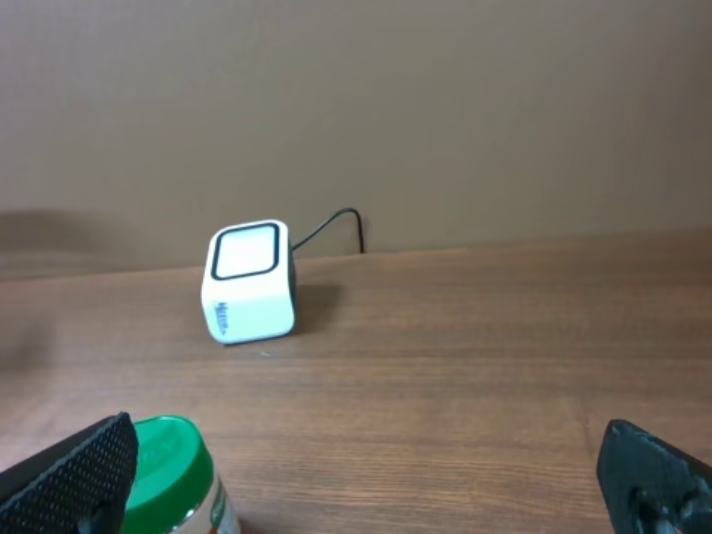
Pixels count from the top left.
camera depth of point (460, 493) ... 29.5 centimetres
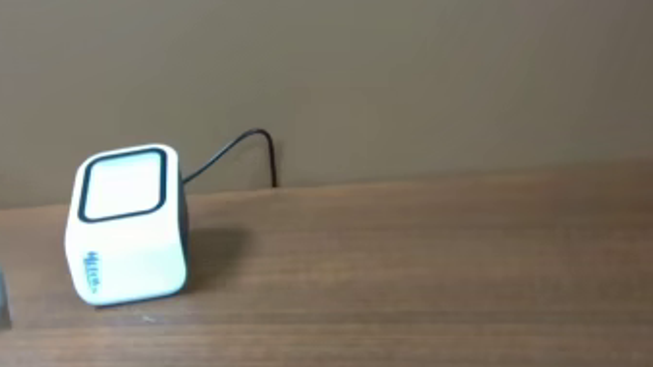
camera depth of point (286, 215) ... 58.4 centimetres
